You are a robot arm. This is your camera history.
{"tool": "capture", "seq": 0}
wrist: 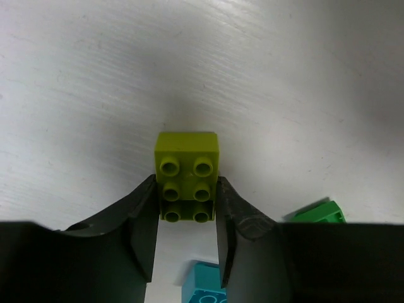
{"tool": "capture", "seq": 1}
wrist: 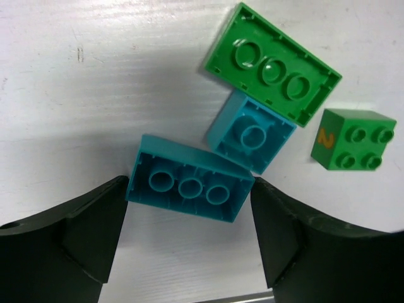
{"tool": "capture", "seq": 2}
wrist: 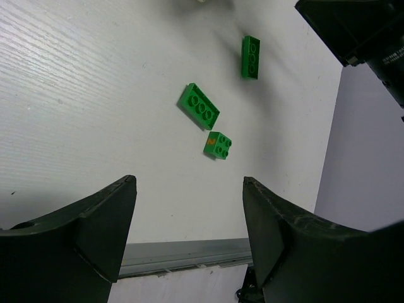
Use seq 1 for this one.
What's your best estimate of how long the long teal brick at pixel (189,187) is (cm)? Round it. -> 6 cm.
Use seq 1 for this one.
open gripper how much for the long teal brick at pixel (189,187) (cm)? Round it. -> 4 cm.
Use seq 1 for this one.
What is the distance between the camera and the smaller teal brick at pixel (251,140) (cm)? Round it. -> 13 cm.
